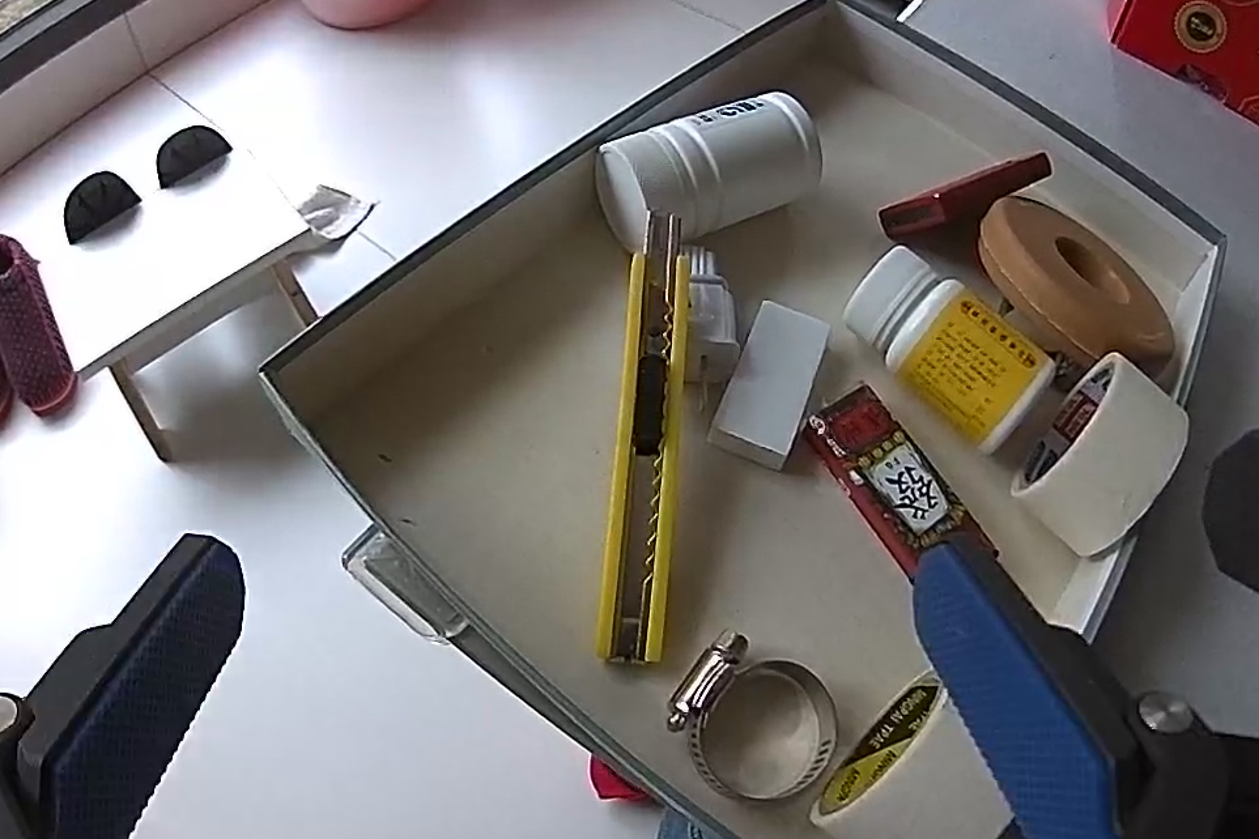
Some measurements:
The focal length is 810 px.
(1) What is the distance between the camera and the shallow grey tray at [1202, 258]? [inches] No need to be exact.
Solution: The shallow grey tray at [1202, 258] sits about 10 in away.
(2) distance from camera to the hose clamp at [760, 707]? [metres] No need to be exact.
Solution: 0.18 m from the camera.
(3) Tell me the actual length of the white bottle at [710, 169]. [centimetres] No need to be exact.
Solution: Best guess, 8 cm.
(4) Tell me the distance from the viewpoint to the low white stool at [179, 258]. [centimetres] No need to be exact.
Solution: Maybe 73 cm.
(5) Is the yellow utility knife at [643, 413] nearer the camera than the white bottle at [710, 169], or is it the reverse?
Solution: Looks like the yellow utility knife.
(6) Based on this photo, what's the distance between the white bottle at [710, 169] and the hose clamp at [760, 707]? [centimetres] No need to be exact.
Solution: Roughly 16 cm in a straight line.
